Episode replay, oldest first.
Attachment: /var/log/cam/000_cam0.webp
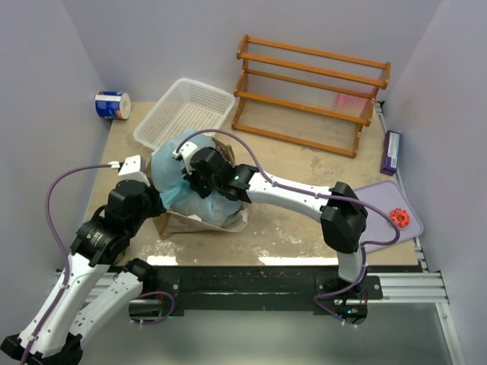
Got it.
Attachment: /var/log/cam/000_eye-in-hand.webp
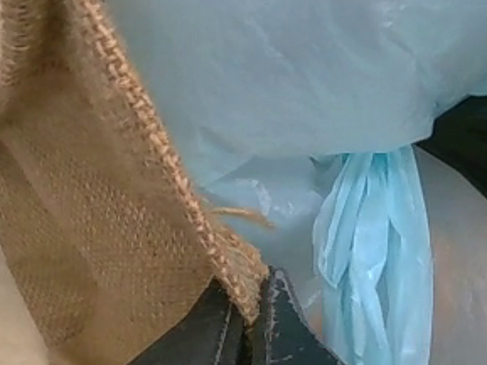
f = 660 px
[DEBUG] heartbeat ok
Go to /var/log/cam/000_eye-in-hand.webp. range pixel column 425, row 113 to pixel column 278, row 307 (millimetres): 53
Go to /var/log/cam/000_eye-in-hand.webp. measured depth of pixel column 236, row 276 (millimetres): 122
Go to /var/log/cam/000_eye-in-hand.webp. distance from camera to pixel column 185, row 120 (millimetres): 138
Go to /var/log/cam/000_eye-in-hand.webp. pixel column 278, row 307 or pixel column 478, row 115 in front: pixel column 278, row 307
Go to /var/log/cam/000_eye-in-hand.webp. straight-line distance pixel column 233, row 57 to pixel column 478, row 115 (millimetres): 99
